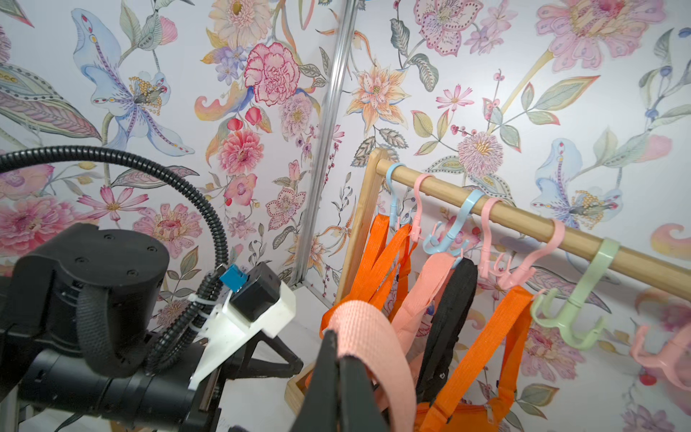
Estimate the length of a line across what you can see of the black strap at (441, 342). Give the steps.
Actual size ≈ 22.8 cm
Opposite edges: (422, 401), (469, 259)
Size in the image = √((469 − 422)² + (401 − 259)²) = 150 px
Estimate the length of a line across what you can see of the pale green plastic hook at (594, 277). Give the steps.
Actual size ≈ 12.2 cm
Opposite edges: (558, 330), (618, 243)
Size in the image = √((618 − 558)² + (330 − 243)²) = 106 px
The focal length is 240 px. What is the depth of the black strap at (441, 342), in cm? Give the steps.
Distance from the camera = focal length × actual size ÷ size in the image = 240 × 22.8 ÷ 150 = 36.5 cm
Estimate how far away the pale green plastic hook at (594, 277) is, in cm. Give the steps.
Distance from the camera = focal length × actual size ÷ size in the image = 240 × 12.2 ÷ 106 = 27.6 cm
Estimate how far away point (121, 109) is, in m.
0.460
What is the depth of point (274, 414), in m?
0.551
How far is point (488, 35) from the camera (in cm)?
53.0
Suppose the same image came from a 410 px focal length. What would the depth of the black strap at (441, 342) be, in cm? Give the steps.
Distance from the camera = focal length × actual size ÷ size in the image = 410 × 22.8 ÷ 150 = 62.3 cm
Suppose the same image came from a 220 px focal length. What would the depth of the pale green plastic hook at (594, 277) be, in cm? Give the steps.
Distance from the camera = focal length × actual size ÷ size in the image = 220 × 12.2 ÷ 106 = 25.3 cm
